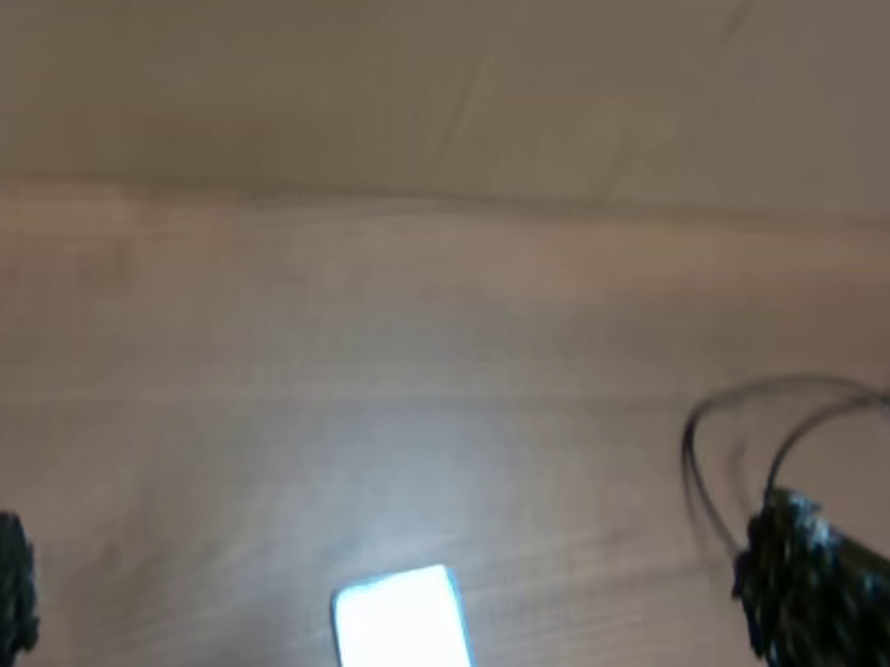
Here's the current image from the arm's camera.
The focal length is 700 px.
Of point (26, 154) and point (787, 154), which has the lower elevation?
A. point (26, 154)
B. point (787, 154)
A.
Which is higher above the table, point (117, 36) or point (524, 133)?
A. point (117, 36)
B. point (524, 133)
A.
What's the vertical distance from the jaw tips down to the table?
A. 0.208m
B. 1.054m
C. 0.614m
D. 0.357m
D.
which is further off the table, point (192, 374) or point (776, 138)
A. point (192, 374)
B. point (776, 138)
B.
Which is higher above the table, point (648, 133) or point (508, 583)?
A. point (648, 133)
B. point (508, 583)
A.
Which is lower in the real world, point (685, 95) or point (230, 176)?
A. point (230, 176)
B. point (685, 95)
A.
